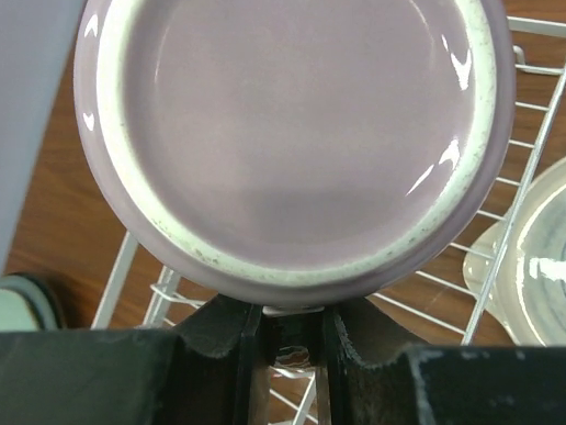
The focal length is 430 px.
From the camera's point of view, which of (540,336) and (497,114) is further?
(540,336)

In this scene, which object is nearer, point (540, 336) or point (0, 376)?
point (0, 376)

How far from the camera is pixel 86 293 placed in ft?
1.729

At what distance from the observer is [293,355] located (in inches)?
4.26

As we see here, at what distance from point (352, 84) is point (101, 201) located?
51.6 cm

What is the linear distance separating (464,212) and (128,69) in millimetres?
69

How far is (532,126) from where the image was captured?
319 millimetres

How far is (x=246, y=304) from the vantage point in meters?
0.095

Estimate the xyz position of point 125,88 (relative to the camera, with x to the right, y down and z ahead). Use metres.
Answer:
(-0.029, -0.023, 0.081)

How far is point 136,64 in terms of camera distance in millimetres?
81

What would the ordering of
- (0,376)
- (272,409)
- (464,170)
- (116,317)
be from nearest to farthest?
(0,376) < (464,170) < (272,409) < (116,317)

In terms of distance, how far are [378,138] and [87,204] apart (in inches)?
21.30

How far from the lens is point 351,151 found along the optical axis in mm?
84

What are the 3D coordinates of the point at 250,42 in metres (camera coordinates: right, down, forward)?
(-0.006, -0.033, 0.083)

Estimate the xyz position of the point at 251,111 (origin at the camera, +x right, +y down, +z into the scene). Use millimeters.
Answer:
(-6, -20, 84)

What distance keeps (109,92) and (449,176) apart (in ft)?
0.216

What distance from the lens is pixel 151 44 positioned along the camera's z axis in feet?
0.270

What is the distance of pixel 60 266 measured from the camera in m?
0.558

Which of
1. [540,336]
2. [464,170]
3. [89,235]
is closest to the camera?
[464,170]

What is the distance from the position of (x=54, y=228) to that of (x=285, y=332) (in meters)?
0.563

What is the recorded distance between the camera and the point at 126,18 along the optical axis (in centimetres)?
7.9

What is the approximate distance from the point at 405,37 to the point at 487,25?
0.016 m

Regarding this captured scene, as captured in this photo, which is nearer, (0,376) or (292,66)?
(0,376)
